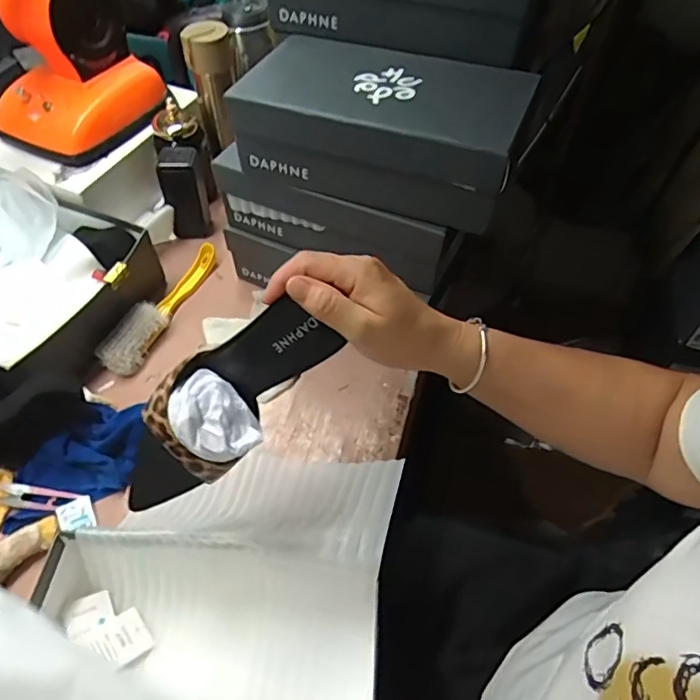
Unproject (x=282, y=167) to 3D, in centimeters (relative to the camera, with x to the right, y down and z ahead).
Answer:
(-7.4, -20.1, 60.8)

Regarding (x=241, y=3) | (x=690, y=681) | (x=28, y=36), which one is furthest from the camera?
(x=241, y=3)

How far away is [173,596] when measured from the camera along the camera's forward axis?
513 mm

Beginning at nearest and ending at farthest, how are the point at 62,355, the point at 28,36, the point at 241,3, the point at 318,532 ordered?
the point at 318,532
the point at 62,355
the point at 28,36
the point at 241,3

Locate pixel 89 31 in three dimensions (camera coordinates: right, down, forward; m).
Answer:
(-0.353, -0.432, 0.749)

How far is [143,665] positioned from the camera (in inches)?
19.76

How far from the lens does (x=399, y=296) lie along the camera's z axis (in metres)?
0.363

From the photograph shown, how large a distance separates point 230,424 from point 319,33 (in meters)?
0.480

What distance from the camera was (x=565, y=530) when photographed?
42.59 inches

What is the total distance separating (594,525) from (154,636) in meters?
0.851

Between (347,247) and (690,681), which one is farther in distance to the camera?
(347,247)

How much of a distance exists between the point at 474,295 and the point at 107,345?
69.3 cm

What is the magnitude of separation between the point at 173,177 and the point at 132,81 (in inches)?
7.64

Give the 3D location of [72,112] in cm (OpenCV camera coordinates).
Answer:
(-39.0, -33.3, 77.5)

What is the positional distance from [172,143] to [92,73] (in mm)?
135

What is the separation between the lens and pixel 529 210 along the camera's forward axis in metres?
1.009

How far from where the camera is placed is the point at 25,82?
2.564 feet

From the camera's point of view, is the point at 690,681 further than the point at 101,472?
No

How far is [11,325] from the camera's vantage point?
0.690 meters

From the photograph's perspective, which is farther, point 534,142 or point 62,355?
point 534,142

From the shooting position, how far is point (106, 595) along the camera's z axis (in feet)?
1.733

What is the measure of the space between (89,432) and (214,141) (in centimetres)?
49.3

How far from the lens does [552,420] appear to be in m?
0.406
